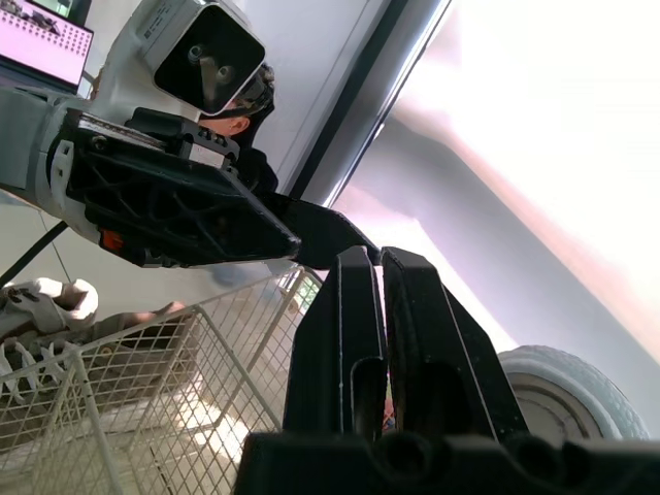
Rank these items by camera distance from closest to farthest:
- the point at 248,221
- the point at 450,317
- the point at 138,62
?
1. the point at 450,317
2. the point at 248,221
3. the point at 138,62

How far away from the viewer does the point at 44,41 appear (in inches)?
40.49

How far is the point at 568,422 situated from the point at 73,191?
0.637ft

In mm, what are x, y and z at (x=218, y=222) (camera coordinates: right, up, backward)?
(-32, 7, -114)

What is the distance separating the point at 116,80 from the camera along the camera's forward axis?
15.5 cm

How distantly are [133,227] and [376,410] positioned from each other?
0.099 metres

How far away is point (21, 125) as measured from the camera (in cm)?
17.2

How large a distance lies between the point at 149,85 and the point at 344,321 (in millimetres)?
143

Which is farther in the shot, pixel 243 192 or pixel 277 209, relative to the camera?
pixel 277 209

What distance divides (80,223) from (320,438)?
0.147 meters

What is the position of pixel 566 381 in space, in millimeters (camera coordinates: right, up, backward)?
(96, -54, -160)

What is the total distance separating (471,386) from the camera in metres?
0.060

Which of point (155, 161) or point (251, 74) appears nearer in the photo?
point (155, 161)

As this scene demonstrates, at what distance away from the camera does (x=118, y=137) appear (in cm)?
13.6

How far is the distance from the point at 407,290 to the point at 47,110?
0.602ft

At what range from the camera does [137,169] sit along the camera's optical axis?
4.70 inches

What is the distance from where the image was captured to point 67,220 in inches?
6.45

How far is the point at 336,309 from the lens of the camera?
0.234ft

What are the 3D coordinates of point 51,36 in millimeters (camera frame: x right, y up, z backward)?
(-734, 555, -1031)

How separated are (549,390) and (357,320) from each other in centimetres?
12.9

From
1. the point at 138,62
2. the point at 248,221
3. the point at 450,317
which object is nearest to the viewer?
the point at 450,317

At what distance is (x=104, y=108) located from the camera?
0.156 meters

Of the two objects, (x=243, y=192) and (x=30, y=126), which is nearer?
(x=243, y=192)
